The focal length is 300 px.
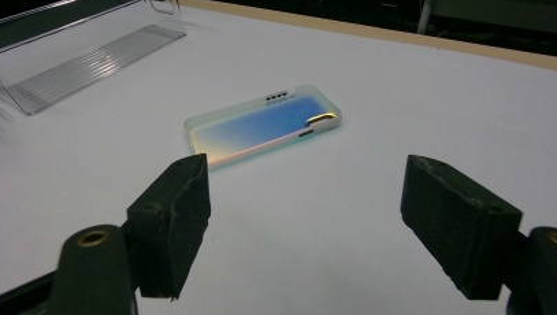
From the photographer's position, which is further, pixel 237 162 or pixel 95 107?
pixel 95 107

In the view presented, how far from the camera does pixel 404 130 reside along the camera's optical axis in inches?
11.02

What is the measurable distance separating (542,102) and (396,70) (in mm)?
147

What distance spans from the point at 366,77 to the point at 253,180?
0.647 ft

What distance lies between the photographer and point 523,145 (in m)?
0.26

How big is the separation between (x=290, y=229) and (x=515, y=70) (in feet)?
1.09

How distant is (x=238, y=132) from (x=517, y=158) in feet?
0.81

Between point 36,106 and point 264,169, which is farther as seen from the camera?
point 36,106

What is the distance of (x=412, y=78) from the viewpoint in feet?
1.12

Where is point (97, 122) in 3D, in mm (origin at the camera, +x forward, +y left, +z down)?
(322, 196, -38)

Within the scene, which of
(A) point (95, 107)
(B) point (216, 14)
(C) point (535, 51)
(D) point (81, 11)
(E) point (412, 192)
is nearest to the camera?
(E) point (412, 192)

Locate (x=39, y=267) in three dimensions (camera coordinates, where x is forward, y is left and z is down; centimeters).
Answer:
(20.5, 16.5, 7.6)

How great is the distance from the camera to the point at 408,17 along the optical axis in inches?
70.08

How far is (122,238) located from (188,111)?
0.28 meters

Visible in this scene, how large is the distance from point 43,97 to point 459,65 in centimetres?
51.0

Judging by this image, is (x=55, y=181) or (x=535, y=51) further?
(x=535, y=51)

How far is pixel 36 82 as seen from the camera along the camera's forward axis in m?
0.39

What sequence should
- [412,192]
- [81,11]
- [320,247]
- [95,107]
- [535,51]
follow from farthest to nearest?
1. [535,51]
2. [81,11]
3. [95,107]
4. [320,247]
5. [412,192]

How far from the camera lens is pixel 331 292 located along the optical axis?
181mm

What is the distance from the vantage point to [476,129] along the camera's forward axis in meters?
0.28

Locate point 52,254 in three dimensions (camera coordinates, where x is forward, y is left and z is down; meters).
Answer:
(0.212, 0.161, 0.069)

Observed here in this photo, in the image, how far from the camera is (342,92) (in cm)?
33.2

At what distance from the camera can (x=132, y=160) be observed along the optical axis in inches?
10.84
